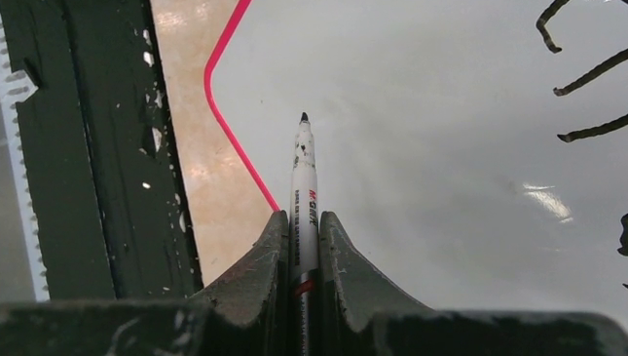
Q1. How far is the white marker at (303, 172) beyond the spot at pixel (240, 267) as seen from the camera?
1) 6.2 cm 2) 11.8 cm
A1. 1

Q2. Which one is more in the foreground, the spot at pixel (616, 267) or the spot at pixel (604, 29)?
1) the spot at pixel (616, 267) 2) the spot at pixel (604, 29)
A2. 2

Q3. Camera-wise, the spot at pixel (440, 113) or the spot at pixel (514, 23), which is closer?
1) the spot at pixel (440, 113) 2) the spot at pixel (514, 23)
A3. 2

Q4. What is the depth value of the spot at pixel (582, 171)?
1) 13.9 cm 2) 25.0 cm
A4. 1

Q5. Please verify whether the lens is less than 30 cm from the spot at pixel (608, 47).
1) No 2) Yes
A5. 2

Q6. Work out how far the spot at pixel (604, 29) is from the spot at pixel (440, 113).
1) 3.1 cm 2) 6.2 cm
A6. 2

